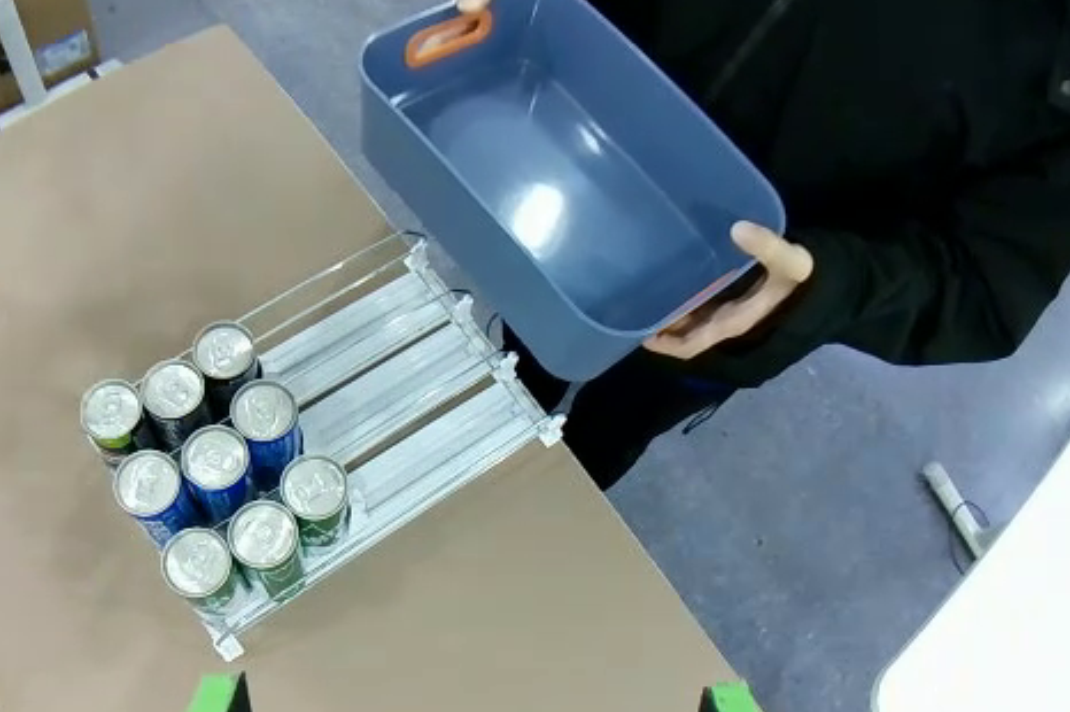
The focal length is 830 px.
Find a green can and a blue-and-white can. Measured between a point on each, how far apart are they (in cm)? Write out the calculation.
Green can: pixel (262, 529), depth ≈ 59.5 cm
Blue-and-white can: pixel (150, 492), depth ≈ 59.0 cm
Gap across the image ≈ 9.1 cm
Depth gap = 59.5 − 59.0 = 0.5 cm
Straight-line distance = √(gap across the image² + depth gap²) = √(9.1² + 0.5²) = 9.1 cm
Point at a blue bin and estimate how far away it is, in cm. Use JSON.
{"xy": [584, 194], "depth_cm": 61.2}
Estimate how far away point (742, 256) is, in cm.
56.4
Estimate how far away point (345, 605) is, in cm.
72.6
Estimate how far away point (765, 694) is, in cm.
171.0
